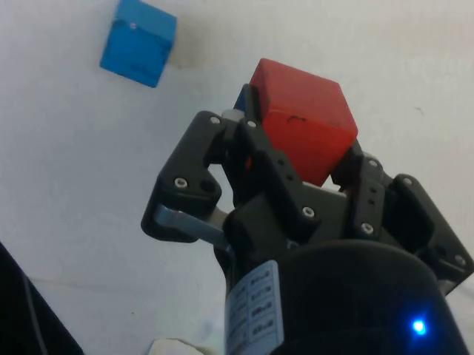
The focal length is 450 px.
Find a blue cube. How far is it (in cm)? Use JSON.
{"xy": [138, 42], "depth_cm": 36.7}
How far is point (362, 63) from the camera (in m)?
0.445
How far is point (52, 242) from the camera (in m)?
0.605
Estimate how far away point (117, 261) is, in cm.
64.0
